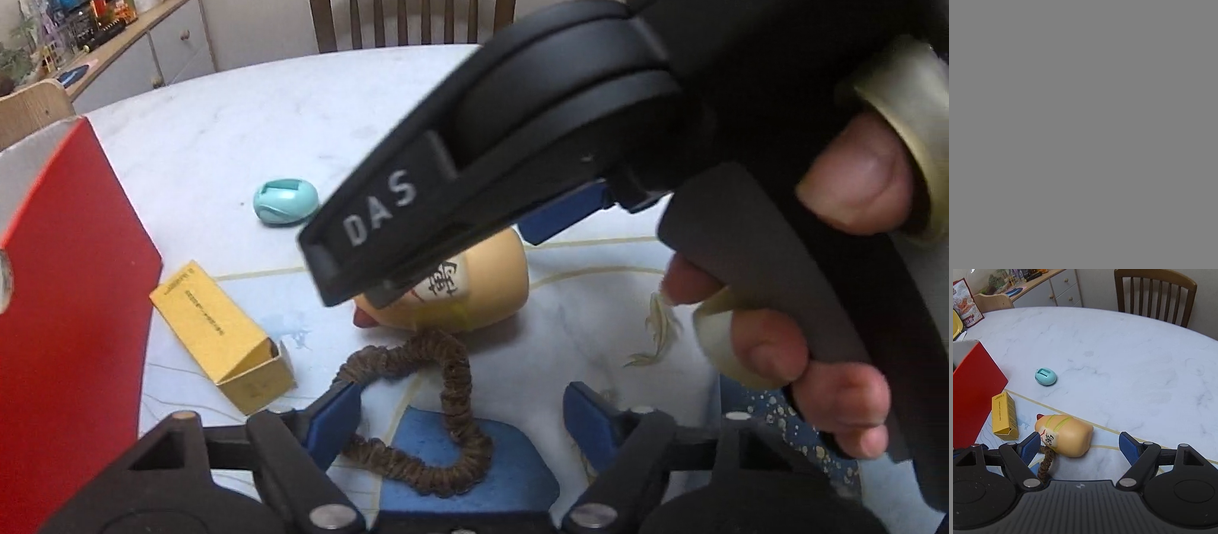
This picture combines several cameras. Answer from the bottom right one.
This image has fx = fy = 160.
Prompt: Can you estimate how wide the yellow-orange figurine at pixel 1066,438 actually is? Use a full sentence.
Response: Width-wise, the yellow-orange figurine at pixel 1066,438 comes in at 49 millimetres.

Prompt: Could you work out the distance between the yellow-orange figurine at pixel 1066,438 and the wooden chair at pixel 1159,300? Use a full sentence.
Response: The direct distance between the yellow-orange figurine at pixel 1066,438 and the wooden chair at pixel 1159,300 works out to 930 millimetres.

Prompt: how long is the yellow-orange figurine at pixel 1066,438
Use a full sentence.
Response: Lengthwise, the yellow-orange figurine at pixel 1066,438 comes in at around 73 millimetres.

